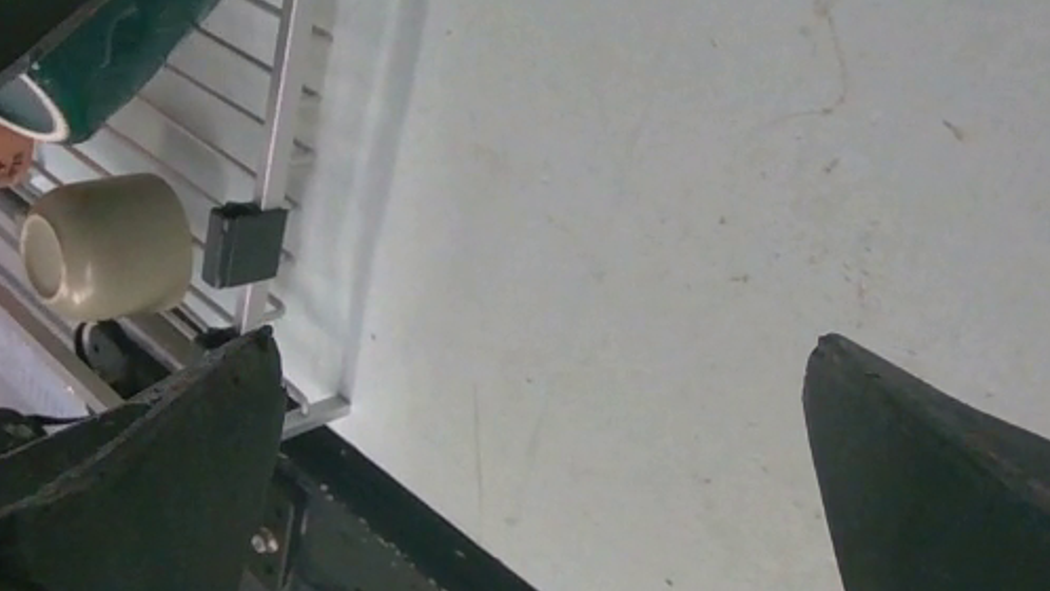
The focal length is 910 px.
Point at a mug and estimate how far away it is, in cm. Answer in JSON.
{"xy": [106, 233], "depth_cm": 38.9}
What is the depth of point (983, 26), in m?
0.250
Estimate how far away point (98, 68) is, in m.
0.314
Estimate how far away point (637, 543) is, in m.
0.354
